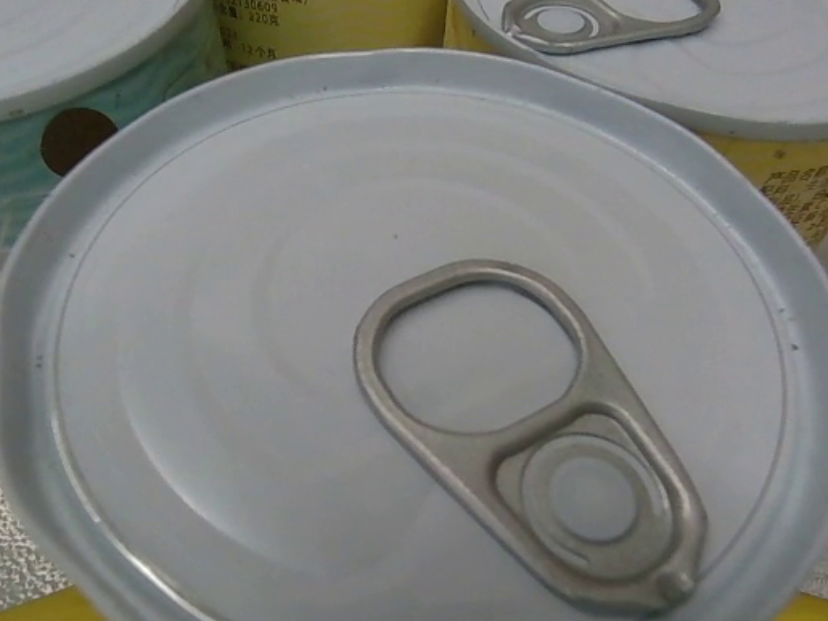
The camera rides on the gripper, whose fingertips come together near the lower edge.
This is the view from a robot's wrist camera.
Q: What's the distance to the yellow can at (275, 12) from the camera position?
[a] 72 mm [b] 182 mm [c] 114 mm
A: c
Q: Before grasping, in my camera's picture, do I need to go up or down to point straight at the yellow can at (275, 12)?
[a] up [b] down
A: a
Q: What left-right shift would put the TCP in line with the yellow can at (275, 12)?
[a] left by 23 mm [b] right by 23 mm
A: a
